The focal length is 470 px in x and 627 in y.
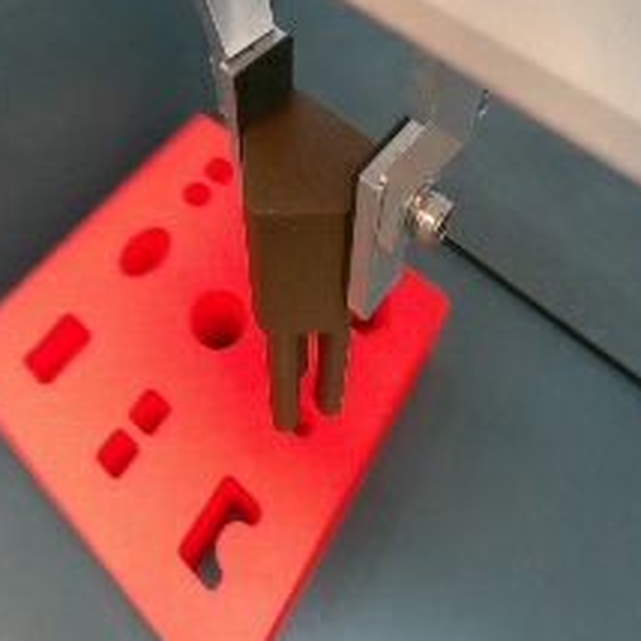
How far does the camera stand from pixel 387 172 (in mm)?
108

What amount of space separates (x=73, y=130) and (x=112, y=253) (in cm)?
8.3

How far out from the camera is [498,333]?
0.378 metres

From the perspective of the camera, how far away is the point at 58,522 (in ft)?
0.927

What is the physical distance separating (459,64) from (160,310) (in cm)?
25.7

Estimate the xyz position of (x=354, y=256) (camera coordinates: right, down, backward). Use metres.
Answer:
(0.009, -0.013, -0.124)

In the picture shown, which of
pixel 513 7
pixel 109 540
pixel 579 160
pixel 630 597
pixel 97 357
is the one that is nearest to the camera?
pixel 513 7

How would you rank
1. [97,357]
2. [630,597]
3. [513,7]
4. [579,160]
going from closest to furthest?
[513,7] < [97,357] < [630,597] < [579,160]

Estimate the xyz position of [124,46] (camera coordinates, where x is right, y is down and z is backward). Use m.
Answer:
(-0.148, -0.156, -0.343)

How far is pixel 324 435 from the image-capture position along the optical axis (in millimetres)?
273

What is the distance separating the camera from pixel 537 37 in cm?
6.6

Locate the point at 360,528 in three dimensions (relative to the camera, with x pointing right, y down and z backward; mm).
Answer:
(26, 101, -301)

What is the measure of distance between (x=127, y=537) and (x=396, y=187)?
8.07 inches

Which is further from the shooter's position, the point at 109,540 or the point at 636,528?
the point at 636,528

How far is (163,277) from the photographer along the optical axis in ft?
1.013

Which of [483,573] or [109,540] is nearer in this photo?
[109,540]

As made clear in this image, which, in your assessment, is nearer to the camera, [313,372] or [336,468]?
[336,468]

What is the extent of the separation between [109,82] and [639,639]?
0.451m

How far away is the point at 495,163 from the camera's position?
0.385 meters

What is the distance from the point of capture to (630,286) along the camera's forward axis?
0.358 metres

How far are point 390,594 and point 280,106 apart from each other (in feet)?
0.768

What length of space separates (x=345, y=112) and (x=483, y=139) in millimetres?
120

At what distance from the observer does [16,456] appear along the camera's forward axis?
29.7cm
